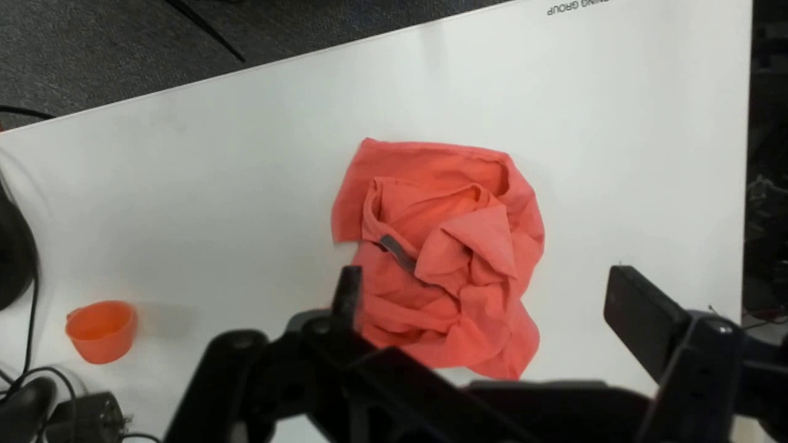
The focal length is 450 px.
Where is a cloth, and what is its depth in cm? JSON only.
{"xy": [436, 208], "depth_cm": 43.4}
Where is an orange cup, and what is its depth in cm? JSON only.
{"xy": [102, 322], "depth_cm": 47.2}
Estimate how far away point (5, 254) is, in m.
0.44
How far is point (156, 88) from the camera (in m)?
1.12
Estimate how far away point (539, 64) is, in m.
0.43
